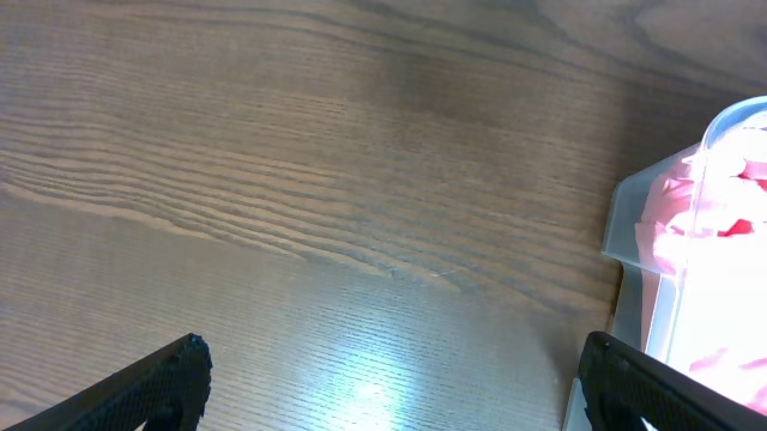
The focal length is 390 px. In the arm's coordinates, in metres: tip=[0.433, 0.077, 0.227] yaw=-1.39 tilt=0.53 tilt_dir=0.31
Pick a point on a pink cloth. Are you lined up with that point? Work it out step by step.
Pink cloth: pixel (720, 253)
Where the gripper would land: (405, 274)
Error right in the picture ≈ 0.181 m
Error up in the picture ≈ 0.023 m
Picture right, in the arm's axes = (cos(yaw), sin(yaw)) = (cos(-1.39), sin(-1.39)) = (0.180, -0.984)
Picture up, in the arm's axes = (-sin(yaw), cos(yaw)) = (0.984, 0.180)
Move = error right × picture right + error up × picture up = 0.181 × (0.180, -0.984) + 0.023 × (0.984, 0.180) = (0.055, -0.174) m
Target = tip + move = (0.433, 0.077) + (0.055, -0.174) = (0.488, -0.097) m
Length of the move = √(0.055² + (-0.174)²) = 0.182 m
Lined up (within 0.02 m)? 0.182 ≥ 0.02, so no
